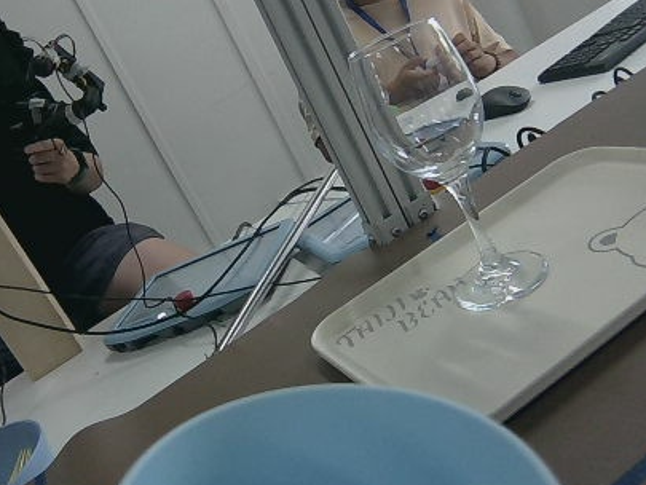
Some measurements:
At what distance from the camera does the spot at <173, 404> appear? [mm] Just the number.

628

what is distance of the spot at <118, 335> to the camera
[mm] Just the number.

1099

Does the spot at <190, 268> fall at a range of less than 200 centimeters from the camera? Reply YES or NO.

YES

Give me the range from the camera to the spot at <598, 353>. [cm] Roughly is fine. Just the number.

43

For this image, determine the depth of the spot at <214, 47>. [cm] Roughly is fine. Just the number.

253

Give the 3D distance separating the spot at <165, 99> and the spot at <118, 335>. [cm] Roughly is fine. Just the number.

154

